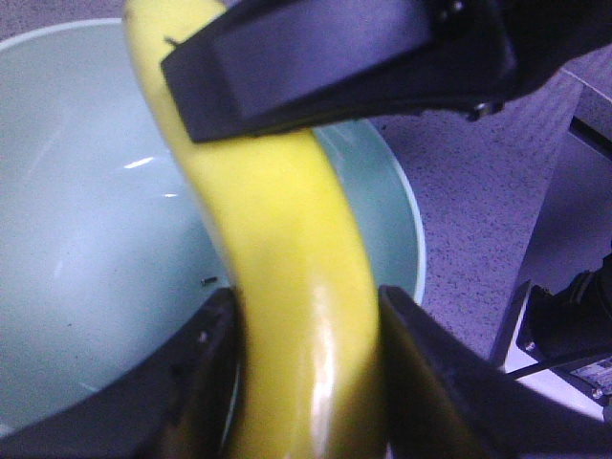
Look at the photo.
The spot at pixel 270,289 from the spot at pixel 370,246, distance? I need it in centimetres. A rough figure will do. I get 14 centimetres.
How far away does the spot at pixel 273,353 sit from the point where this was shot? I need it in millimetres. It's about 95 millimetres away.
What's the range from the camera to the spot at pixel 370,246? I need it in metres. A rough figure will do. I'd say 0.24 metres.
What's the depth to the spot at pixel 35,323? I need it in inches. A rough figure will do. About 8 inches from the camera.
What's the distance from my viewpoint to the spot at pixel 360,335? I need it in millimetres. Depth: 98 millimetres.
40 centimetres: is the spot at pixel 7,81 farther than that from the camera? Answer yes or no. No.
